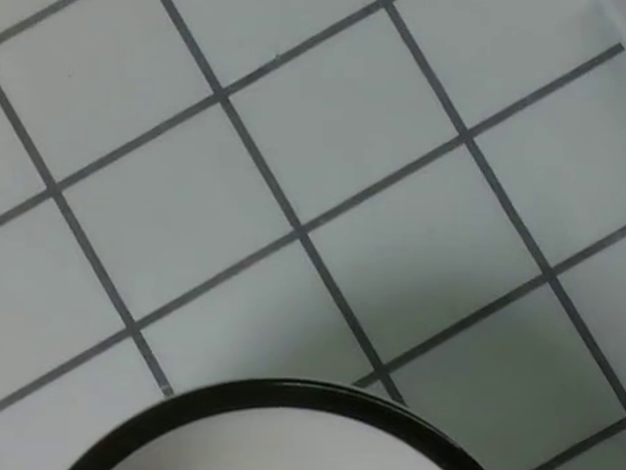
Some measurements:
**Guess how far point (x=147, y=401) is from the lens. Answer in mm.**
290 millimetres

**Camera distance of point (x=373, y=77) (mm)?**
298 millimetres

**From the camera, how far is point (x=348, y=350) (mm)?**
291 millimetres

